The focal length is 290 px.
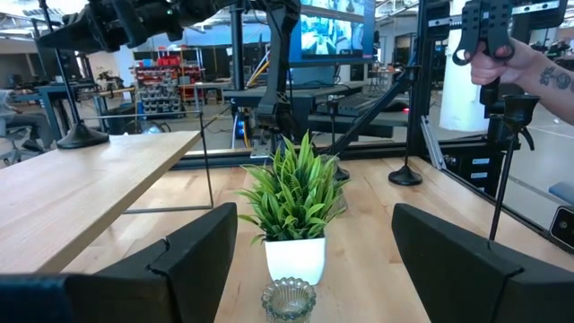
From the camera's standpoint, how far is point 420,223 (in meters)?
0.089

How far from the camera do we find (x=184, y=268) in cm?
6.5

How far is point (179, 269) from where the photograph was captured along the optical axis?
0.064 meters

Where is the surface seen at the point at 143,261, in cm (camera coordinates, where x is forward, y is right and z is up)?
(6.3, -3.2, -2.1)

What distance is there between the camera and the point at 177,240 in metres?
0.074

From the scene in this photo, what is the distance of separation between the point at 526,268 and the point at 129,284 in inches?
3.03

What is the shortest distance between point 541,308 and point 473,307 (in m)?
0.018

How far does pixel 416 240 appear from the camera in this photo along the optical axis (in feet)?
0.297

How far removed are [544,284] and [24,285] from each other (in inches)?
3.18

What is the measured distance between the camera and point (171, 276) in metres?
0.060

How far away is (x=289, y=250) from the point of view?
306mm

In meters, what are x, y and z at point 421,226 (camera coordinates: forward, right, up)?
(0.089, 0.040, -0.019)

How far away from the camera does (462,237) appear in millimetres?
76

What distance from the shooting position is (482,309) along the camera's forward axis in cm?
6.5

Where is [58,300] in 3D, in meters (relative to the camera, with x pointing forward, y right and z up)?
(0.036, -0.029, -0.017)
